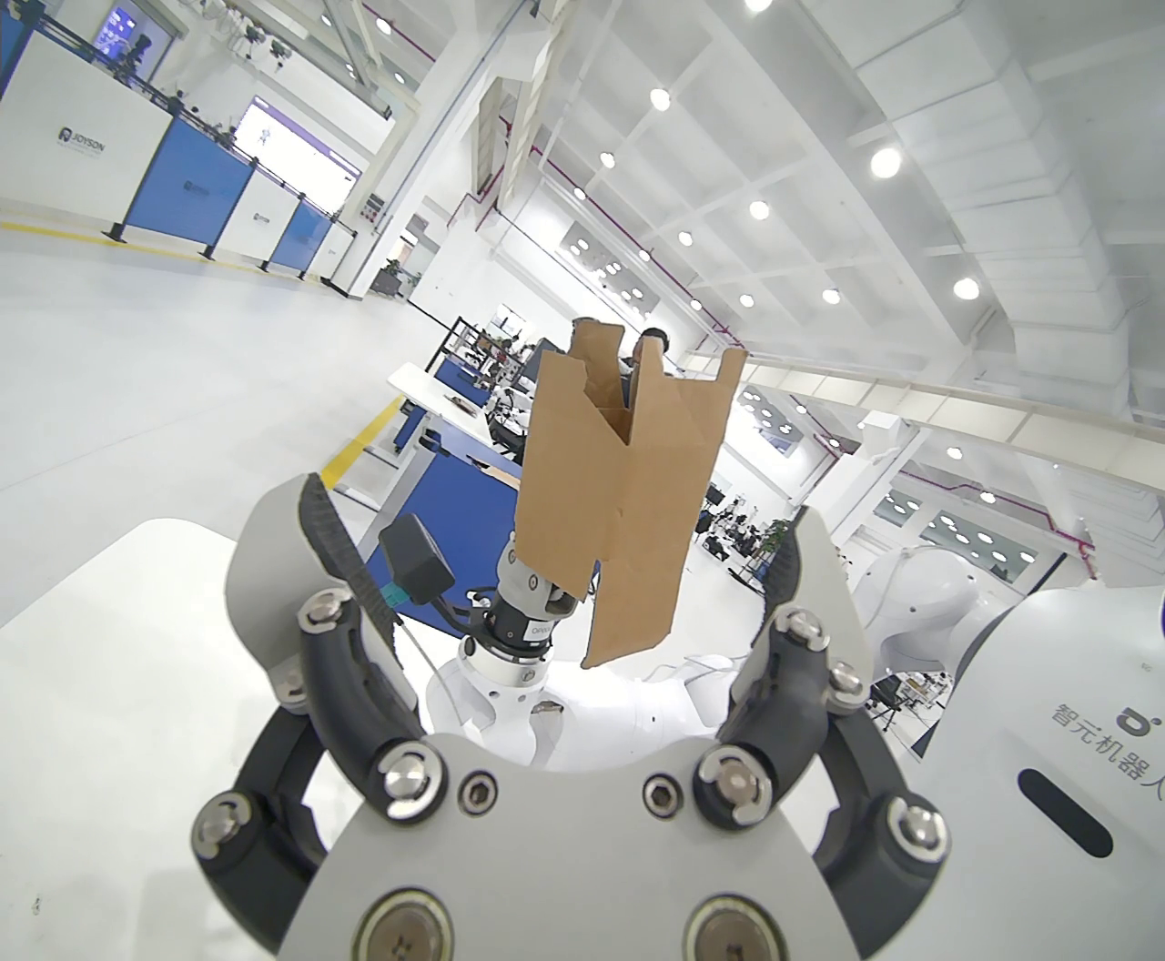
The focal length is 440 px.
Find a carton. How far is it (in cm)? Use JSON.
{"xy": [616, 479], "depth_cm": 25.1}
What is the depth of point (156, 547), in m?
0.492
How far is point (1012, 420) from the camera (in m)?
3.847
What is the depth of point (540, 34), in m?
3.921
